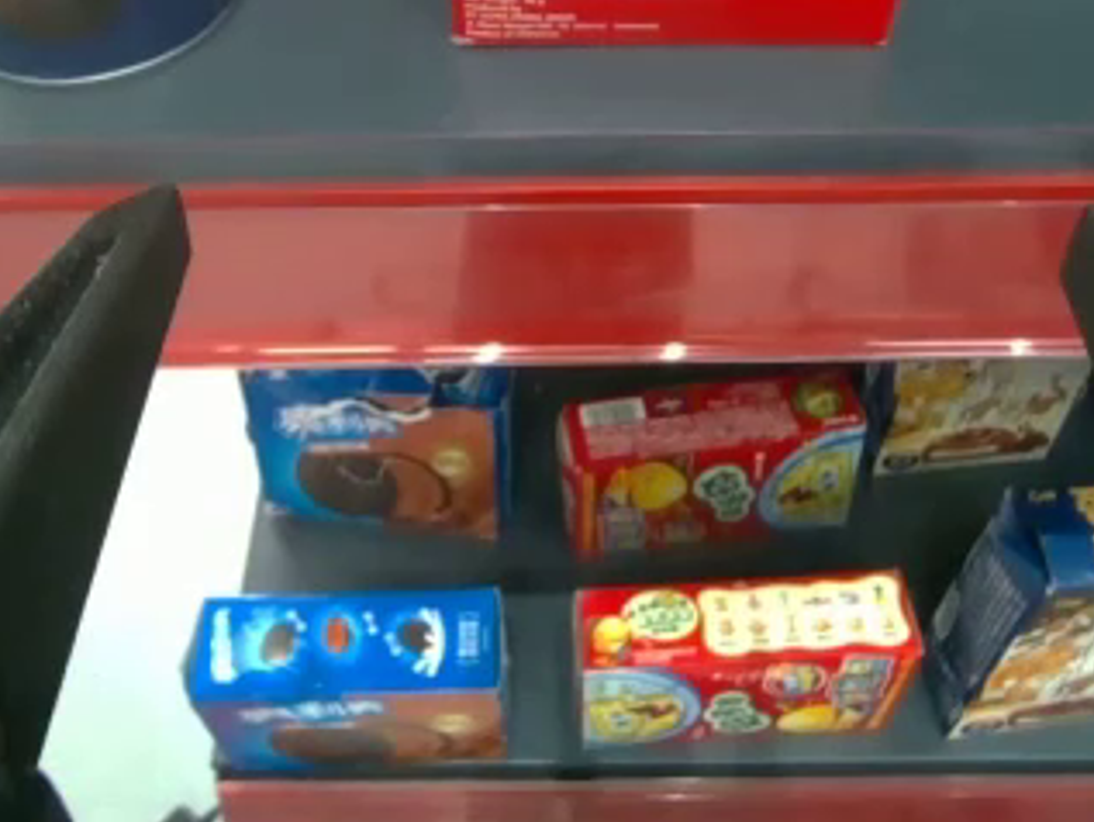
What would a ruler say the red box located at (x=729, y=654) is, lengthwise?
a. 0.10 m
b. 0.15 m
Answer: b.
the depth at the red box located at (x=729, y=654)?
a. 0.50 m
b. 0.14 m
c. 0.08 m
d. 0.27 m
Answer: a.
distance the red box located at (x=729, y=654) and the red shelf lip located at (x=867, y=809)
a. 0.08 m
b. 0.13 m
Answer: b.
